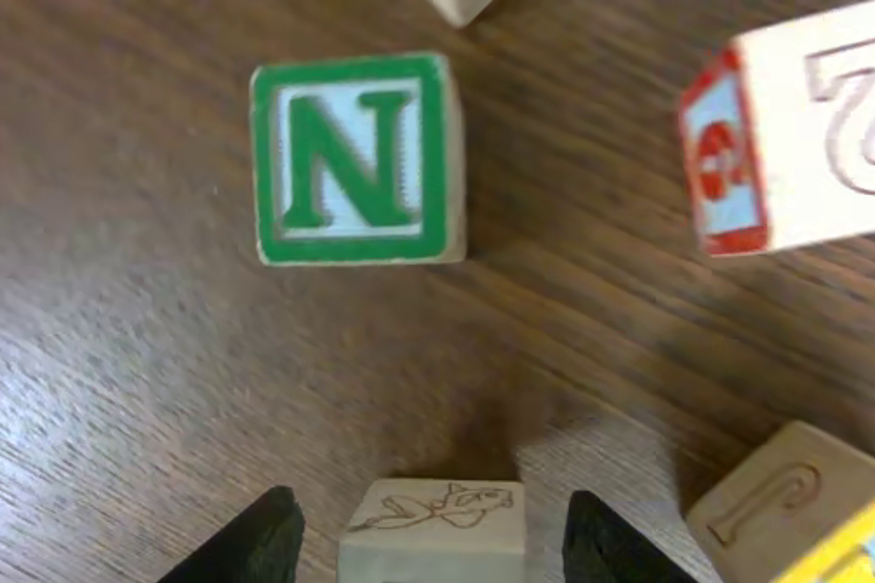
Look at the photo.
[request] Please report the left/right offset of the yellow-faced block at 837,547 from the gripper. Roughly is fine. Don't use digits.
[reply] right two inches
